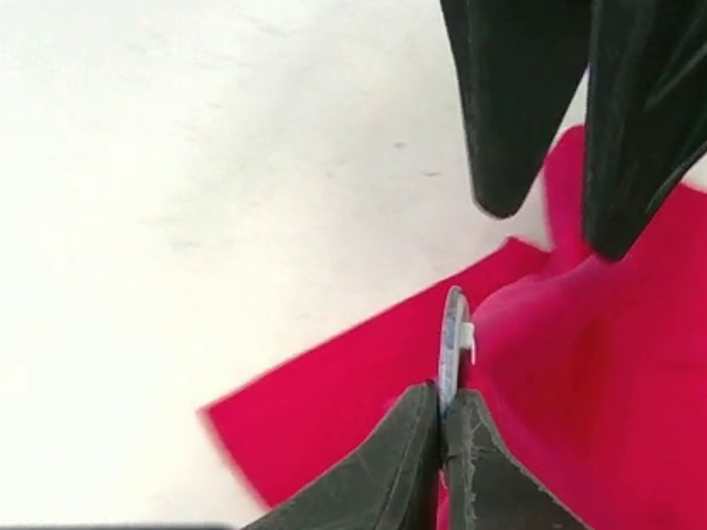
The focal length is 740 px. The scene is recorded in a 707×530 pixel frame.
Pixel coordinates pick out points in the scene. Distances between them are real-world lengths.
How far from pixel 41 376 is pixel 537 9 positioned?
0.980 ft

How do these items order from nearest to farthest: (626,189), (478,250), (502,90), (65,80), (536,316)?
(626,189)
(502,90)
(536,316)
(478,250)
(65,80)

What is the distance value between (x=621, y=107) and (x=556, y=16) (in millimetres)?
54

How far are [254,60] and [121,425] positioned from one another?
0.830ft

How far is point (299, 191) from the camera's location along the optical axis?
432 millimetres

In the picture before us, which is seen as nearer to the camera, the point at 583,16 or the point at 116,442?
the point at 583,16

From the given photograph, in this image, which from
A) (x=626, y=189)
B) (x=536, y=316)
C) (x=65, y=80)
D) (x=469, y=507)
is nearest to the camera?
(x=469, y=507)

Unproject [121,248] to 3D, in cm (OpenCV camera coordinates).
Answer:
(-12.2, -0.8, 42.0)

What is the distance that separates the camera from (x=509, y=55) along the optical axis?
189mm

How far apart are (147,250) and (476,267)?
0.580ft

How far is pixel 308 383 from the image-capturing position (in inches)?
14.10

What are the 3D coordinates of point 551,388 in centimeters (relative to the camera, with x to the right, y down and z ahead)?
(9.1, 5.6, 32.7)

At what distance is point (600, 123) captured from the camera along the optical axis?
0.510 feet

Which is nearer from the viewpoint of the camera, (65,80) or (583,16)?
(583,16)

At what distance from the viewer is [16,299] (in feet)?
1.33

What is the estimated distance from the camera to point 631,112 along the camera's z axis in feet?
0.50

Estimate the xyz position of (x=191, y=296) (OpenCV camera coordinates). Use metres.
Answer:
(-0.082, 0.017, 0.398)

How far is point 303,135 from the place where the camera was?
0.46 metres

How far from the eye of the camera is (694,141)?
167 mm

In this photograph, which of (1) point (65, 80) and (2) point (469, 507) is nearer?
(2) point (469, 507)

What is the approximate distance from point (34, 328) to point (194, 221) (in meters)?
0.10

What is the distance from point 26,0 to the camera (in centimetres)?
55.3

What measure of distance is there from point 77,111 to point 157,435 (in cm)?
22.9
